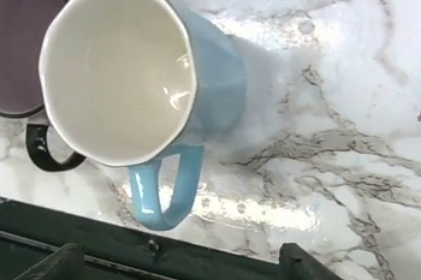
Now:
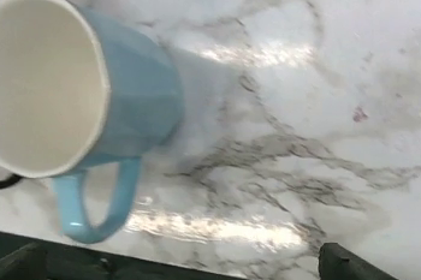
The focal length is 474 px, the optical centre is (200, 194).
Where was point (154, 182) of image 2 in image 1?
[209, 169]
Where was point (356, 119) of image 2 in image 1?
[420, 119]
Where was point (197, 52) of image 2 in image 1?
[262, 42]
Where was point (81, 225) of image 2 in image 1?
[153, 213]
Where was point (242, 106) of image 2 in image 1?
[304, 99]
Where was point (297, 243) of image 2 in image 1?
[351, 237]
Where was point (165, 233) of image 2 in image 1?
[217, 220]
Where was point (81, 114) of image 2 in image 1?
[156, 104]
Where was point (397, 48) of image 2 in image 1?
out of view
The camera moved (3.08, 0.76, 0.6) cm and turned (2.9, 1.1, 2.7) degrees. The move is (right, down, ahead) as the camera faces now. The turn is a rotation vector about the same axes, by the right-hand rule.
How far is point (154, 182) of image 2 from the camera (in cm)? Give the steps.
In image 1: (209, 169)
Lens distortion: small
With the camera's turn undone = (209, 169) rotated by (-2.9, -1.1, -2.7) degrees = (199, 193)
Disparity in x = 199 - 154 = 45 px
Pixels from centre = 199 - 200 = -1 px
Depth = (focal length * move right - pixels from centre * move ahead) / disparity = (474 * 3.08 - (-1) * 0.6) / 45 = (1459.92 - (-0.6)) / 45 = 1460.52 / 45 = 32.5 cm
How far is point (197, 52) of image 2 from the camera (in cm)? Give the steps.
In image 1: (262, 42)
Lens distortion: small
With the camera's turn undone = (262, 42) rotated by (-2.9, -1.1, -2.7) degrees = (245, 66)
Disparity in x = 245 - 197 = 48 px
Pixels from centre = 245 - 200 = 45 px
Depth = (focal length * move right - pixels from centre * move ahead) / disparity = (474 * 3.08 - 45 * 0.6) / 48 = (1459.92 - 27) / 48 = 1432.92 / 48 = 29.9 cm
